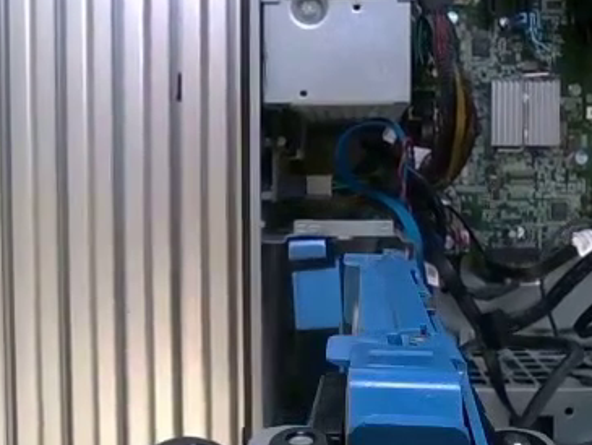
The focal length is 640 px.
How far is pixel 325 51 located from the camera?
268 millimetres

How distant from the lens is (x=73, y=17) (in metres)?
0.443

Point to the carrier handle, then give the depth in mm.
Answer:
(404, 421), 104 mm

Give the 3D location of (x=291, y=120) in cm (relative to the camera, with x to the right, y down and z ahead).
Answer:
(-0.2, -4.9, 30.7)

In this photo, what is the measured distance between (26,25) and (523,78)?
336 mm

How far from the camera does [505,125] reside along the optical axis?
1.303 ft

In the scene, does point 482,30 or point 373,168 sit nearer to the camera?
point 373,168

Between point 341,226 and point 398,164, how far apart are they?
0.217 feet

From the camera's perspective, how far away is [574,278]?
0.253 meters

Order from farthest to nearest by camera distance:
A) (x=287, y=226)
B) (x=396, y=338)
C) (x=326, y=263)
(x=287, y=226), (x=326, y=263), (x=396, y=338)

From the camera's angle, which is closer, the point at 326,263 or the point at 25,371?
the point at 326,263

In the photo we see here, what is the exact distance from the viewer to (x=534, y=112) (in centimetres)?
39.3

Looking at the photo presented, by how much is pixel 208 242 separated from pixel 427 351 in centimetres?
33.2

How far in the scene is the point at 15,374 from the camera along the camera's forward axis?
1.516ft

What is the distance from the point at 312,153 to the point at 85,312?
21.0 centimetres

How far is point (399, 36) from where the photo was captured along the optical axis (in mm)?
265

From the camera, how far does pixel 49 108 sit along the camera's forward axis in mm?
448

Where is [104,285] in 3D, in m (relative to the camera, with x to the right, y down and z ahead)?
(-0.132, 0.043, 0.454)
